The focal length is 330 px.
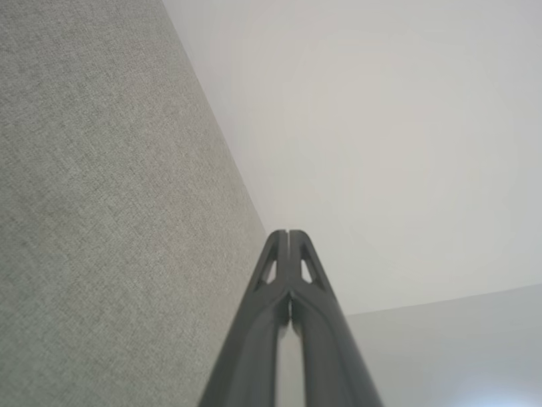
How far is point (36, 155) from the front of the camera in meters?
0.17

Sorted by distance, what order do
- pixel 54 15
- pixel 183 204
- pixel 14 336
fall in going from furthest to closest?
1. pixel 183 204
2. pixel 54 15
3. pixel 14 336

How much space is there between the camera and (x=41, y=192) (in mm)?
168

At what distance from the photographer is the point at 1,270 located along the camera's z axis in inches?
5.65

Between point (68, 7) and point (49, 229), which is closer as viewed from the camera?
point (49, 229)

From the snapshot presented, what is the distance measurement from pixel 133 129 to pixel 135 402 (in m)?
0.18

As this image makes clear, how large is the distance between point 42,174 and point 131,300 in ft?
0.28

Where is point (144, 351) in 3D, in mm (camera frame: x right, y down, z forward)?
(-78, 92, 204)

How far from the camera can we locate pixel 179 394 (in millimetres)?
223

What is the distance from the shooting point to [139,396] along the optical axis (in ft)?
0.64

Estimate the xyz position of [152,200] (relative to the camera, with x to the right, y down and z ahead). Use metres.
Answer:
(-0.087, -0.002, 0.245)

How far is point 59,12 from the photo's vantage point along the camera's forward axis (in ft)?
0.68

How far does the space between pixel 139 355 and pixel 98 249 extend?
6.9cm

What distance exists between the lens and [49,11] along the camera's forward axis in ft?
0.65

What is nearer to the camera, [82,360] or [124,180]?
[82,360]

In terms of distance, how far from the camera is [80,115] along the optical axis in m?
0.20

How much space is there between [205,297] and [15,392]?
0.15m

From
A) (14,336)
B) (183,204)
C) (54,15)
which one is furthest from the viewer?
(183,204)

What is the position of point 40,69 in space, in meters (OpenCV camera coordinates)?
(-0.126, -0.073, 0.183)

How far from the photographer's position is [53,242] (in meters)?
0.17

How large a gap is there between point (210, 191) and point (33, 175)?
0.18 meters

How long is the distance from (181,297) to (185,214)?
69 millimetres

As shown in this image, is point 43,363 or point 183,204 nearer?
point 43,363
